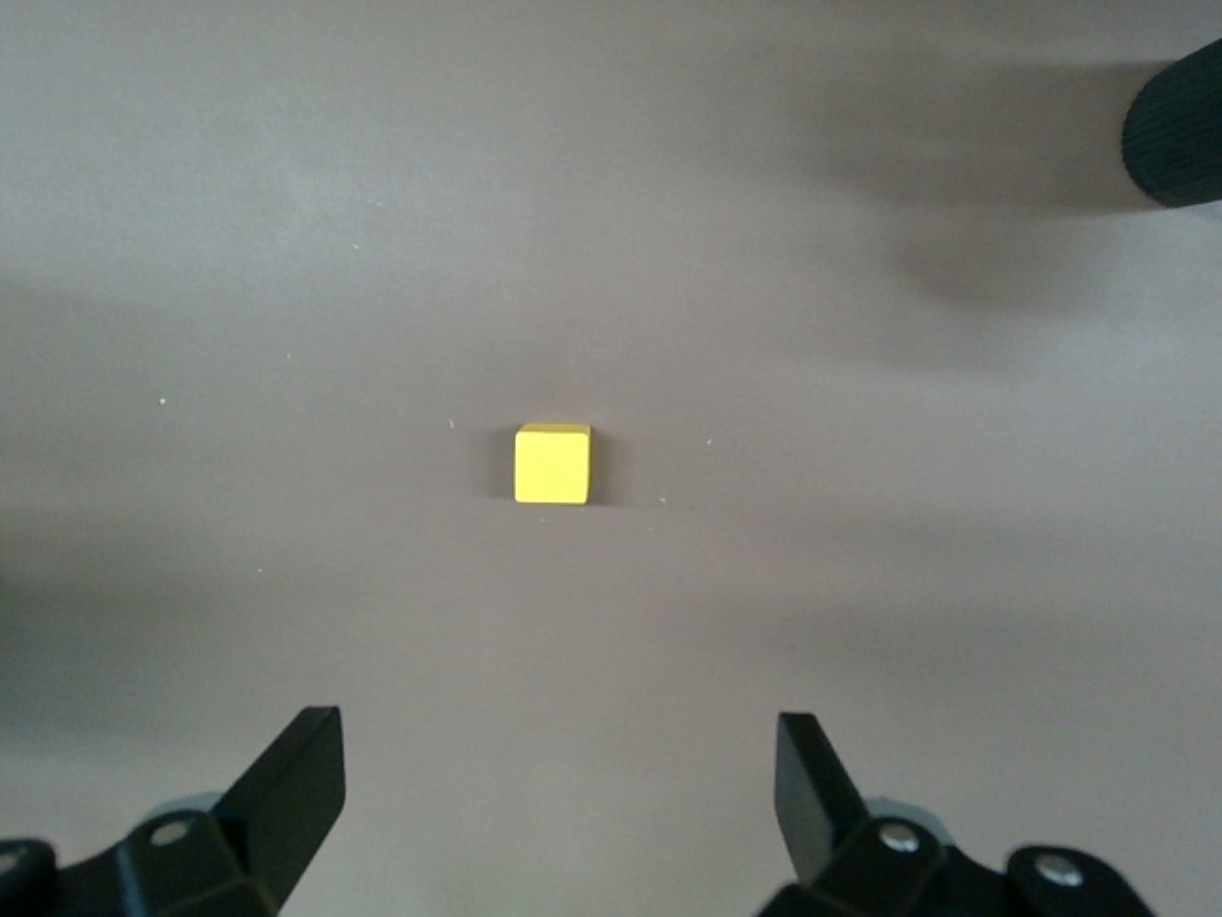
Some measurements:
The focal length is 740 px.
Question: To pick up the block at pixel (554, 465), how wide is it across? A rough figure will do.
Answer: About 5 cm, judging by the image.

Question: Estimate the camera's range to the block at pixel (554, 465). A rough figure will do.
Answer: 50 cm.

